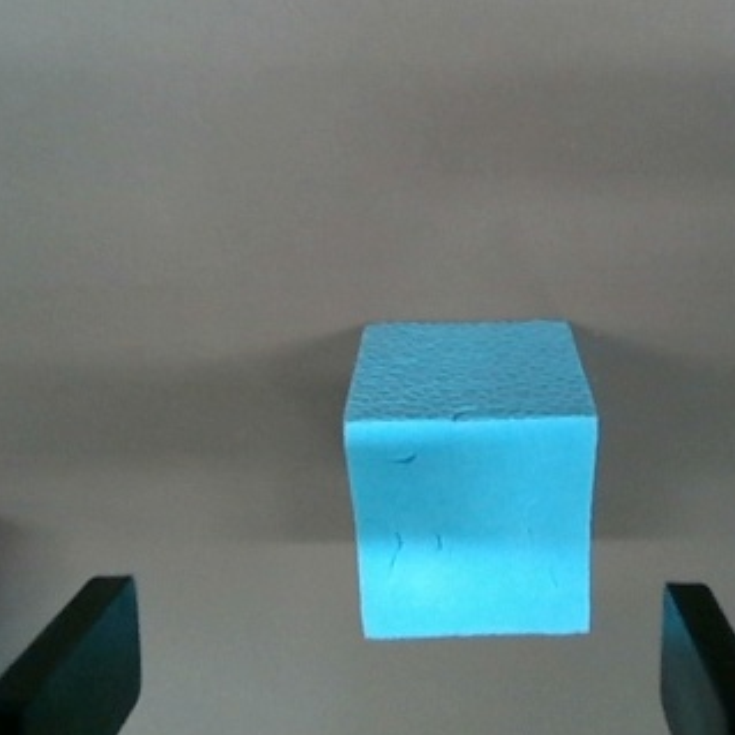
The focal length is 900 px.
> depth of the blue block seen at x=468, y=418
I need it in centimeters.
It's about 20.7 centimeters away.
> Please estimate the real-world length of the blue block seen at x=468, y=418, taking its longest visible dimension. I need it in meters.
Best guess, 0.083 meters.
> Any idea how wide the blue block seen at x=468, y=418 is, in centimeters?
Probably around 5.7 centimeters.
